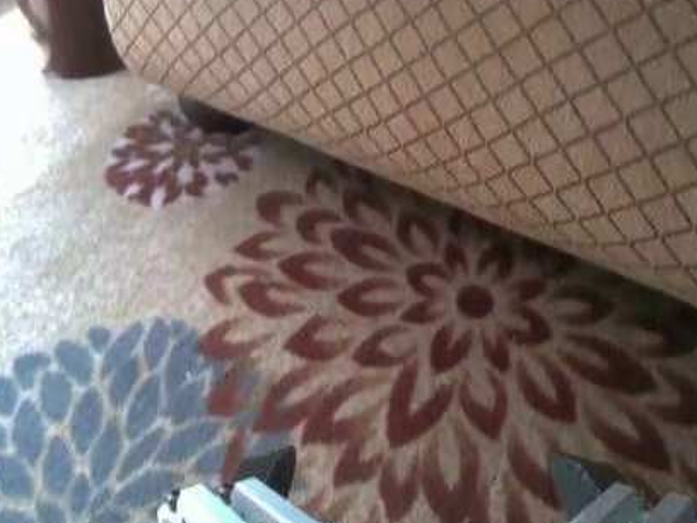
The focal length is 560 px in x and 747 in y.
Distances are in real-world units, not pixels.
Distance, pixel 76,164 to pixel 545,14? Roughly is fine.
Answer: 62 cm.
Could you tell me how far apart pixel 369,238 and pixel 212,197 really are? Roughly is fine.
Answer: 21 cm.
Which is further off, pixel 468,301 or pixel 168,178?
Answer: Pixel 168,178.
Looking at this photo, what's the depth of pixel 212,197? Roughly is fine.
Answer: 70 cm.
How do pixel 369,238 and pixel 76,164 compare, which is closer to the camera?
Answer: Pixel 369,238.
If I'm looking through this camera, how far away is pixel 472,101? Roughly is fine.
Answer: 48 cm.
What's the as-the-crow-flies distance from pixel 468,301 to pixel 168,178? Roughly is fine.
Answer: 41 cm.
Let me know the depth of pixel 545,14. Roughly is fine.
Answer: 43 cm.
